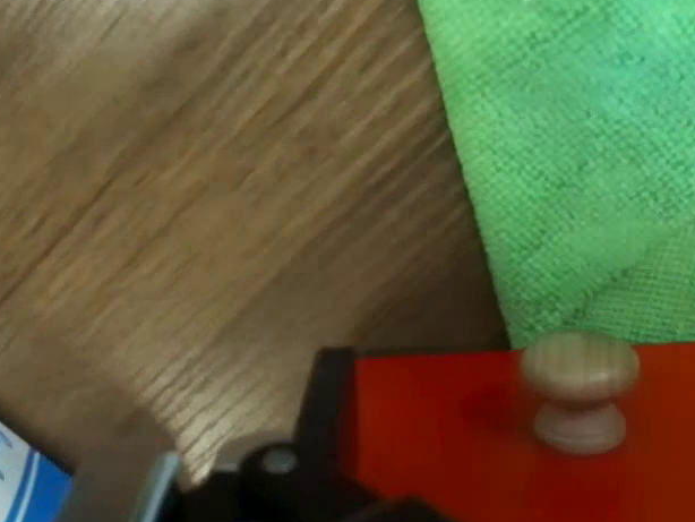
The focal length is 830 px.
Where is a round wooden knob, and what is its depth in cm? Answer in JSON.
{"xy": [577, 365], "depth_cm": 16.5}
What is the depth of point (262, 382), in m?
0.23
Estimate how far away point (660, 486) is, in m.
0.15
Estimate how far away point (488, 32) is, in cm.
17.9
